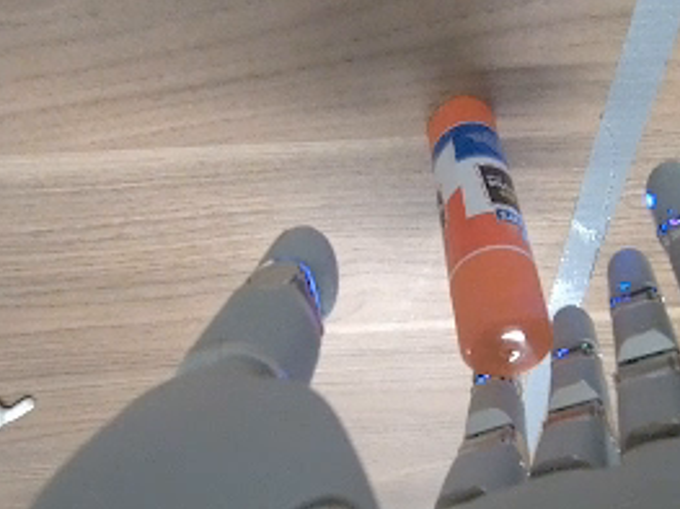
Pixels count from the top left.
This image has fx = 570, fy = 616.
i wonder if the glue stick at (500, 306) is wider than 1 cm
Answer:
Yes
